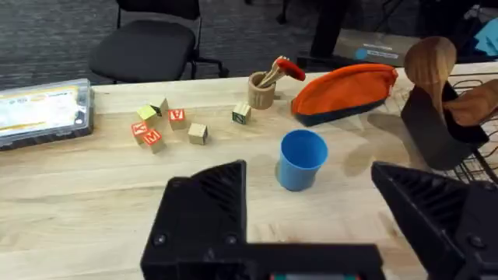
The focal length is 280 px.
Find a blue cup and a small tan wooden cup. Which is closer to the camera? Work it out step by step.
Blue cup: pixel (303, 146), depth ≈ 49.5 cm
Small tan wooden cup: pixel (260, 96), depth ≈ 59.5 cm
Comparison: 49.5 < 59.5
Closer: blue cup
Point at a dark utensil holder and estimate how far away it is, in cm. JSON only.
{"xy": [448, 142], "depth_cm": 45.9}
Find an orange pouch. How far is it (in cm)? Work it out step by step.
Pixel: (350, 90)
Endpoints: (291, 105), (395, 79)
Span in pixels = √((395 − 291)² + (105 − 79)²) = 107 px
Actual span ≈ 23.2 cm
Depth = focal length × actual span ÷ span in pixels = 280 × 23.2 ÷ 107 = 60.7 cm
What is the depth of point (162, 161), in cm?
54.8
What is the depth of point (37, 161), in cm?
54.1
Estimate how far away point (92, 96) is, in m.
0.62
